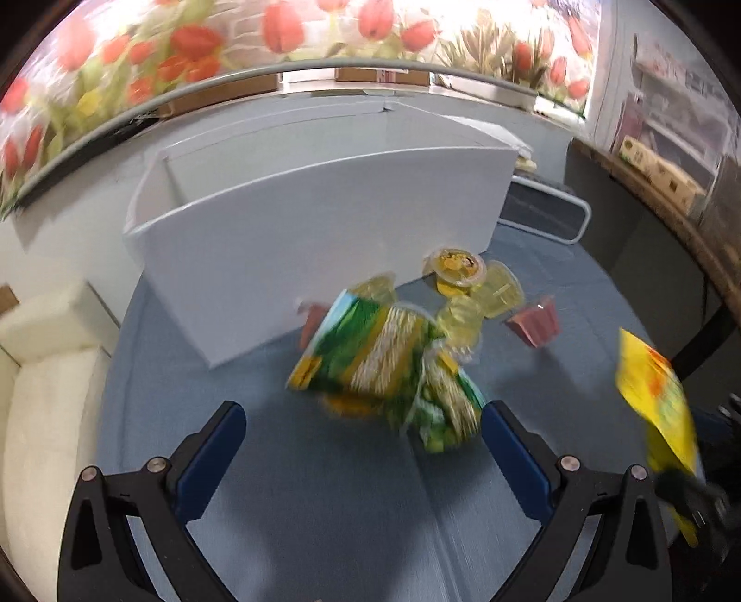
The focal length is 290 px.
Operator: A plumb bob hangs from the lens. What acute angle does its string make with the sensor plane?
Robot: 48 deg
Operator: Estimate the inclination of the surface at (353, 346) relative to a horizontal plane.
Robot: 18 deg
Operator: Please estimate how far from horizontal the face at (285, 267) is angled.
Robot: 90 deg
